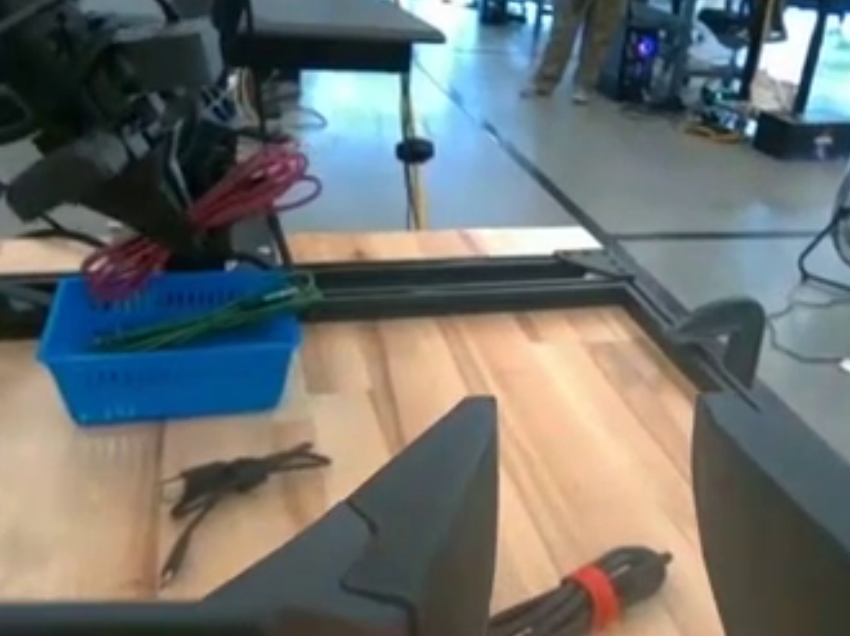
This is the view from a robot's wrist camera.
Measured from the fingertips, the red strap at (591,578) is 34.5 cm away.
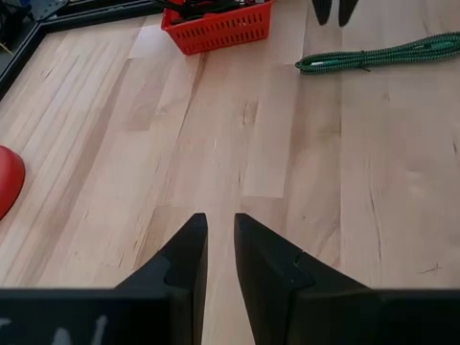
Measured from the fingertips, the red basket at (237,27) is 38.0 cm away.
